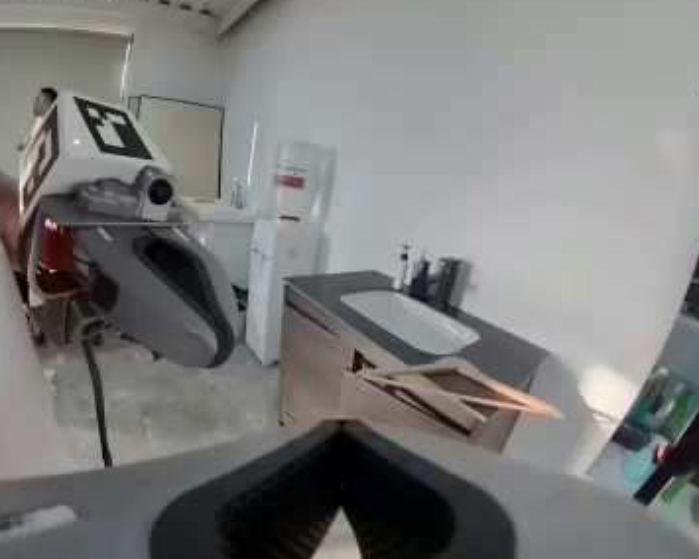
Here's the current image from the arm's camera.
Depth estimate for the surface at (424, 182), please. approx. 108.2 centimetres
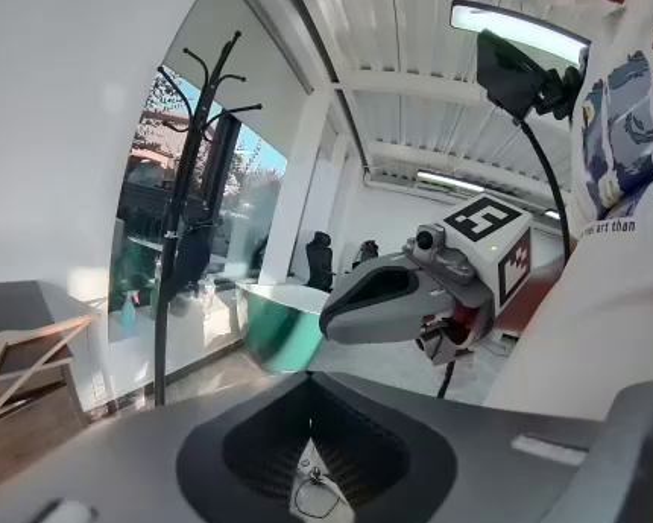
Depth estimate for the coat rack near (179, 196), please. approx. 67.6 centimetres
